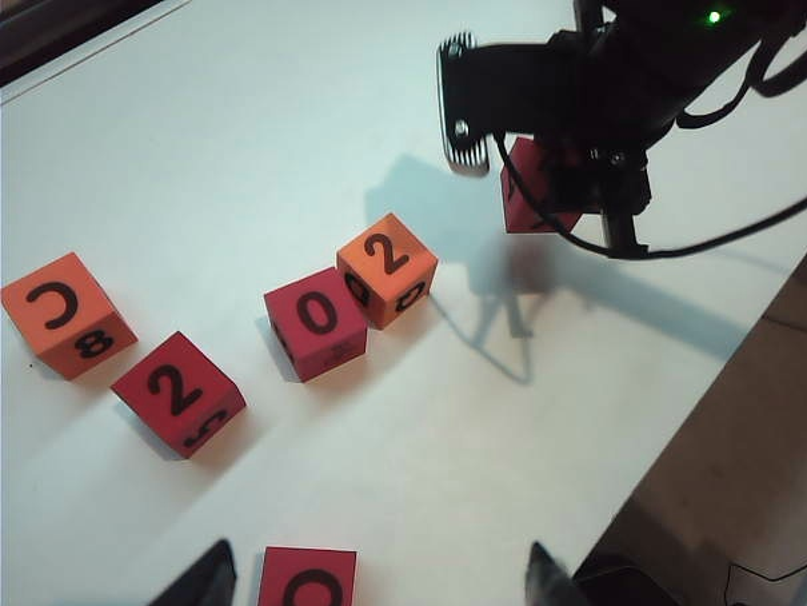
> How far should you strafe to line up with the orange cube @ 58,306?
A) left: 224 mm
B) right: 224 mm
A) left: 224 mm
> How far must I push the gripper forward so the fingertips line up with the orange cube @ 58,306?
A) 77 mm
B) 261 mm
C) 142 mm
B) 261 mm
